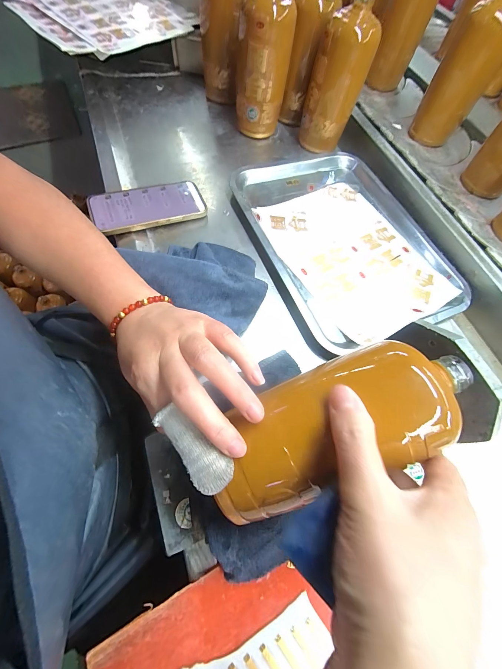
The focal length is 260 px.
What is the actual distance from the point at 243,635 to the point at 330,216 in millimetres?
507

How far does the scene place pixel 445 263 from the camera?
0.398m

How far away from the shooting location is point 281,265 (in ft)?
1.158

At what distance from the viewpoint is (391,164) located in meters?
0.448

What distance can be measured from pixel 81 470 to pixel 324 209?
462 millimetres

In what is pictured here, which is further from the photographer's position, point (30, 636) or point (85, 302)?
point (85, 302)

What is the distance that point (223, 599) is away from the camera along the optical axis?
20.9cm

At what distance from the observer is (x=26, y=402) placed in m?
0.158

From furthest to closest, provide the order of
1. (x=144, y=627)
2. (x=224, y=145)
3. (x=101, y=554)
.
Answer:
(x=224, y=145)
(x=101, y=554)
(x=144, y=627)

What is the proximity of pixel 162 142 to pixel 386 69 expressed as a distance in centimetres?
54.4

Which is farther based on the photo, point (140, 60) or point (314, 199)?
point (140, 60)

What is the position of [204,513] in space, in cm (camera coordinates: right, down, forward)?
(-4.1, 15.7, 22.4)

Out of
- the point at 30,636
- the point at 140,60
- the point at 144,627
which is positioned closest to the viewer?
the point at 30,636

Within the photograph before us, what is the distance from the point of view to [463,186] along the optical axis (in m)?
0.459

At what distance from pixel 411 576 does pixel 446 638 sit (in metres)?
0.017

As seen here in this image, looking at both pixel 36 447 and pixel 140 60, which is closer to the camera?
pixel 36 447

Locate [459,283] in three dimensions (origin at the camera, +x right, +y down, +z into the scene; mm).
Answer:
(310, -75, 380)

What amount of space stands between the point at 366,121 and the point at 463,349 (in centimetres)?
52.1

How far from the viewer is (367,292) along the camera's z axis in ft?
1.234

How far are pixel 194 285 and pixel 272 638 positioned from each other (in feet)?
1.036

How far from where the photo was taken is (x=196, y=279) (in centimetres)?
28.2

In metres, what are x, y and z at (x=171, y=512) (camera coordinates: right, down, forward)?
(-0.070, 0.156, 0.224)

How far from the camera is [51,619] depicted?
0.135m
